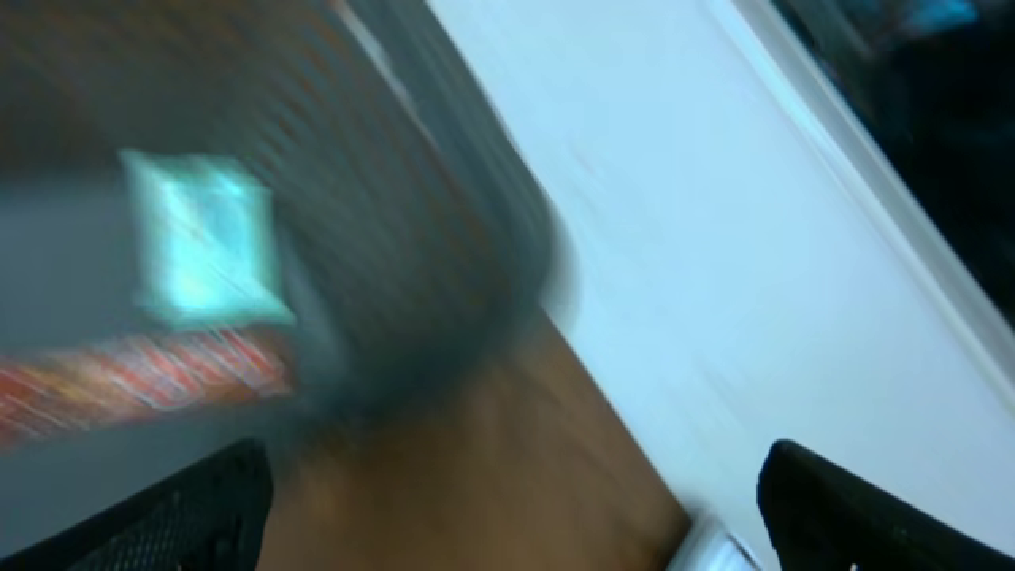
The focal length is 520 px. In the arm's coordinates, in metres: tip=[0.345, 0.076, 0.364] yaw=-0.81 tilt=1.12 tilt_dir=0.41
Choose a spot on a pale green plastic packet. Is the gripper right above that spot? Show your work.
Pale green plastic packet: pixel (210, 262)
Where the gripper would land: (203, 558)
Offset right in the picture ≈ -0.057 m
Offset up in the picture ≈ 0.202 m
Picture right, in the arm's axes = (cos(yaw), sin(yaw)) = (cos(-0.81), sin(-0.81)) = (0.689, -0.724)
Picture up, in the arm's axes = (-sin(yaw), cos(yaw)) = (0.724, 0.689)
Move = offset right × picture right + offset up × picture up = -0.057 × (0.689, -0.724) + 0.202 × (0.724, 0.689) = (0.107, 0.180) m
New position = tip + move = (0.345, 0.076) + (0.107, 0.180) = (0.452, 0.256) m
Distance to move = √(0.107² + 0.180²) = 0.209 m
Lined up (within 0.02 m)? 0.209 ≥ 0.02, so no
